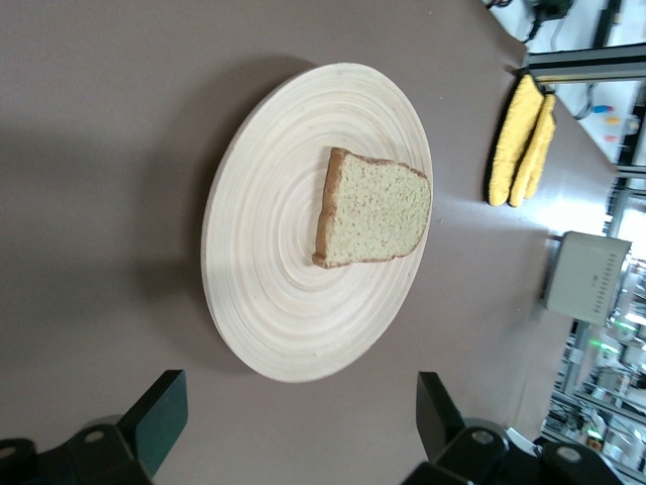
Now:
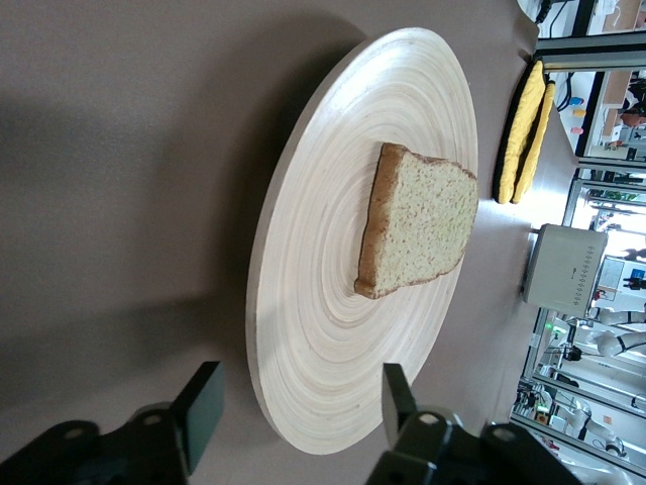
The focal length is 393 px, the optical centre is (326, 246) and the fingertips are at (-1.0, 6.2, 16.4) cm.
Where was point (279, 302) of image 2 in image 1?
[233, 259]
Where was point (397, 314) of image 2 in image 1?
[357, 288]
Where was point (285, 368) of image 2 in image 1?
[241, 309]
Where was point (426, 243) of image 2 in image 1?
[378, 228]
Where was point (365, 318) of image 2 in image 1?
[325, 286]
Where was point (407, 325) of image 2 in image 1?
[368, 299]
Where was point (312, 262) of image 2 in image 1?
[267, 233]
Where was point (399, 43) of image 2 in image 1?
[328, 74]
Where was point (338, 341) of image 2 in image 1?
[297, 299]
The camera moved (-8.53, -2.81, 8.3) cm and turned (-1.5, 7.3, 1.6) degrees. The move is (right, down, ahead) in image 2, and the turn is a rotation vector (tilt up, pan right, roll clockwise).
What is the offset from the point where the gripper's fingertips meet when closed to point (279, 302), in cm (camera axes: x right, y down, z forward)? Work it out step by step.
Match in image 1: (233, 259)
Lens distortion: small
Without the rotation = (233, 259) rotated by (1.5, -7.3, -1.6) degrees = (179, 252)
Disparity in x = 179 - 279 = -100 px
Pixels from centre = 179 - 326 = -147 px
Depth = (focal length · move right - pixels from centre · move ahead) / disparity = (393 · (-8.53) - (-147) · 8.3) / (-100) = (-3352.29 - (-1220.1)) / (-100) = -2132.19 / (-100) = 21.3 cm
Right of the camera = (x - centre x) · depth / focal length = (279 - 326) · 21.3 / 393 = -2.5 cm
Down from the camera = (y - centre y) · depth / focal length = (302 - 246) · 21.3 / 393 = 3.0 cm
Offset = (right, down, depth) - fingertips = (-2.5, 3.0, 21.3) - (-1.0, 6.2, 16.4) = (-1.5, -3.2, 4.9) cm
Between the fingers? no
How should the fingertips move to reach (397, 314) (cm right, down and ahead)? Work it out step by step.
Match in image 1: (357, 288)
Lens distortion: small
Without the rotation = (357, 288) rotated by (1.5, -7.3, -1.6) degrees = (308, 277)
Disparity in x = 308 - 397 = -89 px
Pixels from centre = 308 - 326 = -18 px
Depth = (focal length · move right - pixels from centre · move ahead) / disparity = (393 · (-8.53) - (-18) · 8.3) / (-89) = (-3352.29 - (-149.4)) / (-89) = -3202.89 / (-89) = 36.0 cm
Right of the camera = (x - centre x) · depth / focal length = (397 - 326) · 36.0 / 393 = 6.5 cm
Down from the camera = (y - centre y) · depth / focal length = (314 - 246) · 36.0 / 393 = 6.2 cm
Offset = (right, down, depth) - fingertips = (6.5, 6.2, 36.0) - (-1.0, 6.2, 16.4) = (7.5, 0.0, 19.6) cm
Between the fingers? no
